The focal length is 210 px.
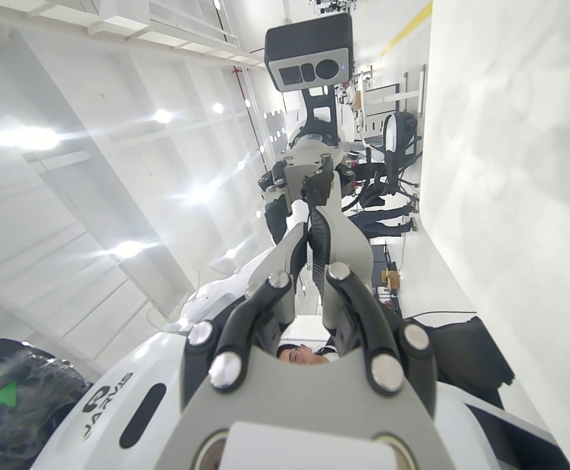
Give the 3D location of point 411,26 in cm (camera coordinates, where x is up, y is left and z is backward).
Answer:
(236.1, -143.9, -208.8)

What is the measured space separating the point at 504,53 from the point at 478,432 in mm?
447

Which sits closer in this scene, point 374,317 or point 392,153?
point 374,317

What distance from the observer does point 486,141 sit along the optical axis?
0.22 m

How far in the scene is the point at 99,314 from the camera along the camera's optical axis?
13.597ft

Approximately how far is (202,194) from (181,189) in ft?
1.54

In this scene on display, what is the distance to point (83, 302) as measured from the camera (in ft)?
13.07

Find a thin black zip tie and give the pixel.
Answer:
[311,208]

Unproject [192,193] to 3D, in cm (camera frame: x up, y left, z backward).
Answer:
(93.8, 200.7, -487.5)

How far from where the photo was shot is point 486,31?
194mm

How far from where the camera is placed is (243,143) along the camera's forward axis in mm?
6014

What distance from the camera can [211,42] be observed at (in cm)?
464.6

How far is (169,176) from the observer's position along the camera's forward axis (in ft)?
14.75

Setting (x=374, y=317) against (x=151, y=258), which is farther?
(x=151, y=258)

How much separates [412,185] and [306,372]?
2962mm

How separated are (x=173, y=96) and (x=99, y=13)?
142.4cm

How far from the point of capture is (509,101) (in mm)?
176

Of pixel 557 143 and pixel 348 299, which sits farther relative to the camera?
pixel 557 143
